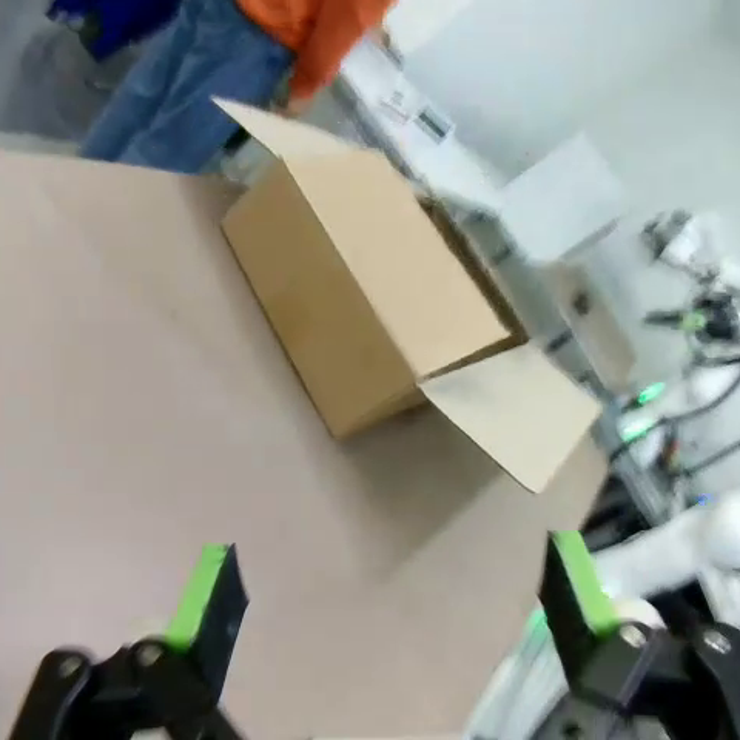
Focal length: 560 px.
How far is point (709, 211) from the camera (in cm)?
255.9
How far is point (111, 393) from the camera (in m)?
0.36
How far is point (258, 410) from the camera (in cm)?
45.4
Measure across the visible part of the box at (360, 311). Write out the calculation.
Physical size ≈ 18.7 cm
Edge pixels: (295, 367), (443, 241)
Size in the image = √((443 - 295)² + (367 - 241)²) = 194 px
